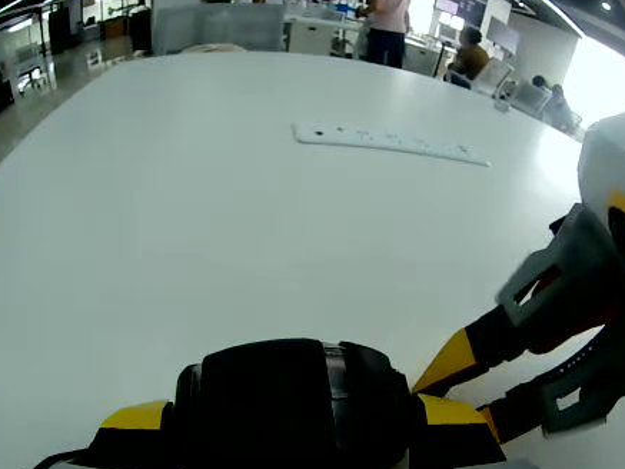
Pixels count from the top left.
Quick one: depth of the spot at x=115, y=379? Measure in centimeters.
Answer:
About 13.0 centimeters
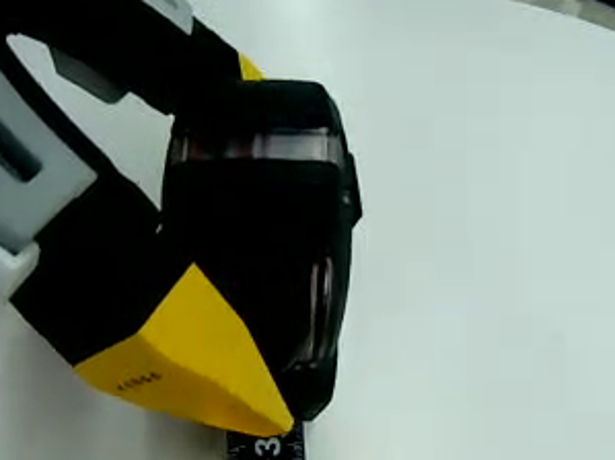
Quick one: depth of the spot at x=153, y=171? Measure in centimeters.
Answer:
About 20.9 centimeters
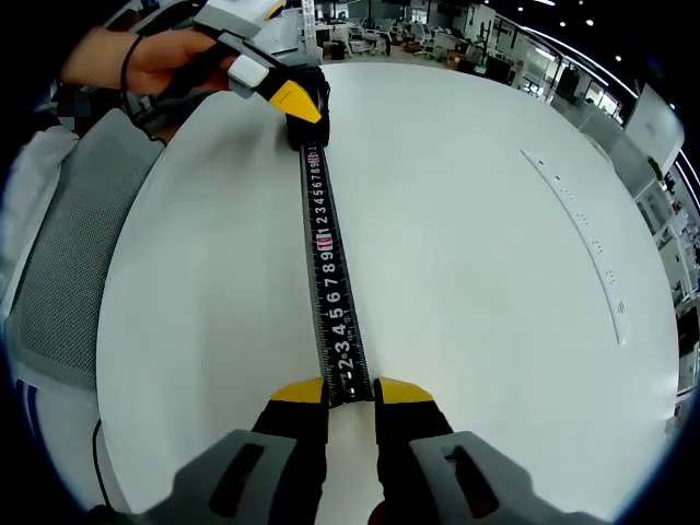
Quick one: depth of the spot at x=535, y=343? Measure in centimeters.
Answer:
About 13.1 centimeters
